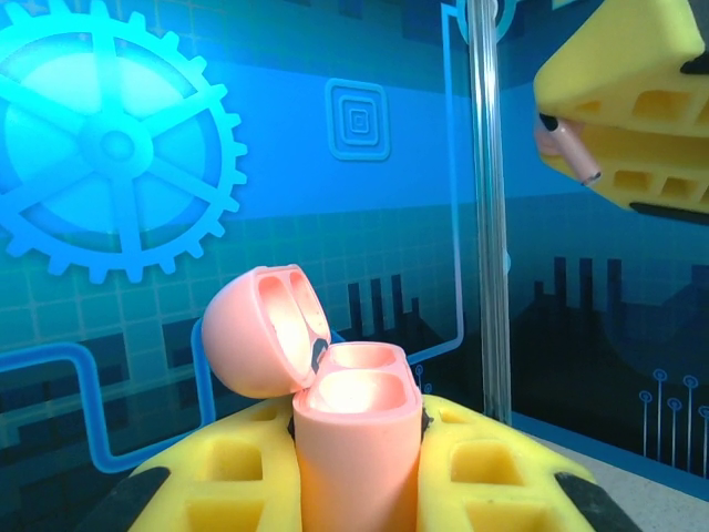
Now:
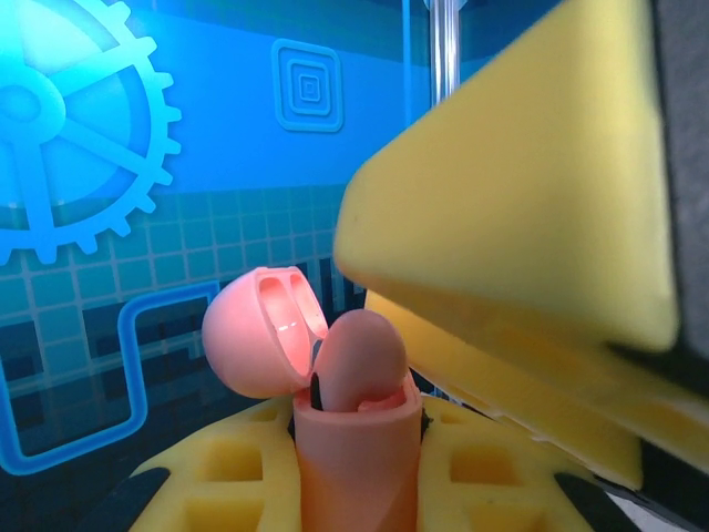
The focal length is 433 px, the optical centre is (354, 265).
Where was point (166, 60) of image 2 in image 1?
[236, 102]
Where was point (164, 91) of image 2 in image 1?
[233, 129]
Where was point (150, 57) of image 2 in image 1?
[222, 100]
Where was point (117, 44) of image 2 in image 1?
[196, 91]
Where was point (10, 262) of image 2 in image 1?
[106, 280]
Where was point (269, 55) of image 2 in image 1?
[323, 94]
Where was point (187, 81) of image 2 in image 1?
[253, 120]
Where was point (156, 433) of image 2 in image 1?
hidden
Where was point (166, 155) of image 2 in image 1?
[234, 185]
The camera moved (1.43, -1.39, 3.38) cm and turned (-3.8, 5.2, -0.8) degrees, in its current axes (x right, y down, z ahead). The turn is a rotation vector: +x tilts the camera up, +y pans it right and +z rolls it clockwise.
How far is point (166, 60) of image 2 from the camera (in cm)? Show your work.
Same point in image 1: (236, 102)
Lens distortion: small
With the camera's turn undone = (236, 102) rotated by (3.8, -5.2, 0.8) degrees = (191, 61)
Shift in x = 191 − 166 = 25 px
Pixels from centre = 191 − 354 = -163 px
Depth = (focal length × move right − pixels from centre × move ahead) ÷ shift = (433 × 1.43 − (-163) × 3.38) ÷ 25 = (619.19 − (-550.94)) ÷ 25 = 1170.13 ÷ 25 = 46.8 cm
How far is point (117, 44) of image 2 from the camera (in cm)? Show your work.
Same point in image 1: (196, 91)
Lens distortion: small
With the camera's turn undone = (196, 91) rotated by (3.8, -5.2, 0.8) degrees = (147, 46)
Shift in x = 147 − 117 = 30 px
Pixels from centre = 147 − 354 = -207 px
Depth = (focal length × move right − pixels from centre × move ahead) ÷ shift = (433 × 1.43 − (-207) × 3.38) ÷ 30 = (619.19 − (-699.66)) ÷ 30 = 1318.85 ÷ 30 = 44.0 cm
